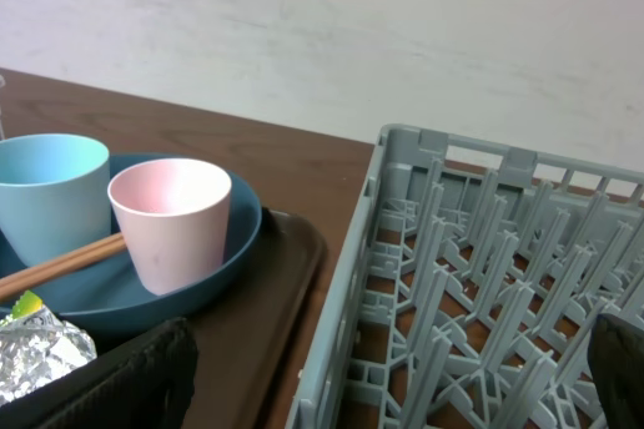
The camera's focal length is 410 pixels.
Operator: Judging by the image, how wide do you think the pink cup seen at <169, 192> is?
Robot: Somewhere near 6.8 cm.
Operator: please estimate depth for the dark-blue plate
Robot: The dark-blue plate sits about 28.3 cm away.
Operator: What's the depth to the light-blue cup seen at <46, 167>?
Robot: Close to 29.5 cm.
